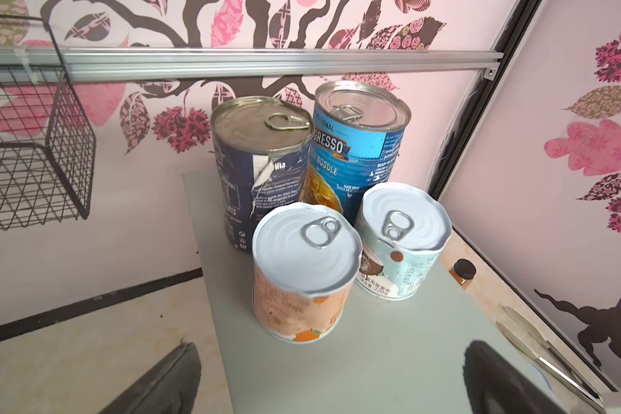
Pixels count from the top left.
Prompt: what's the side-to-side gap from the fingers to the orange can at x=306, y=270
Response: Taken left-right from the claw, the orange can at x=306, y=270 is located 12 millimetres left.

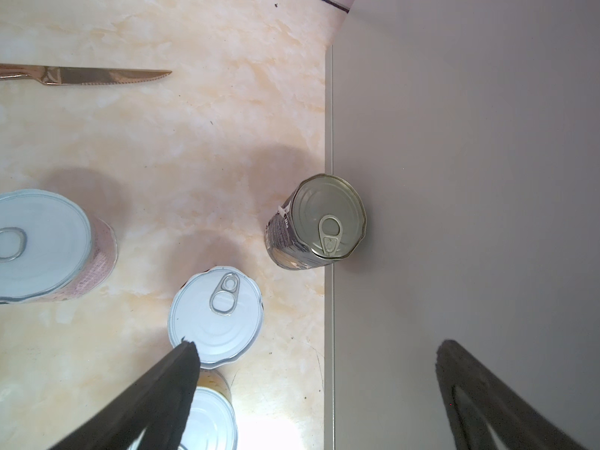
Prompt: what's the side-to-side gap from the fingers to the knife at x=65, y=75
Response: Taken left-right from the claw, the knife at x=65, y=75 is located 256 millimetres left.

